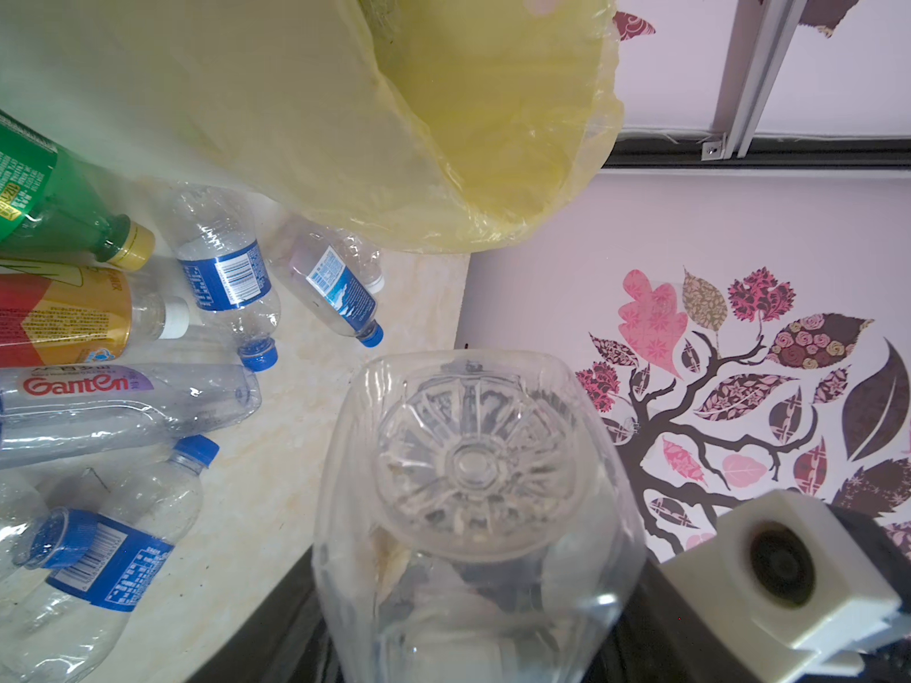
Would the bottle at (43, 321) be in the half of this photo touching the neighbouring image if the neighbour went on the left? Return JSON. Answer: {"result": "yes"}
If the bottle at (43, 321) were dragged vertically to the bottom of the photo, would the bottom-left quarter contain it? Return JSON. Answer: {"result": "yes"}
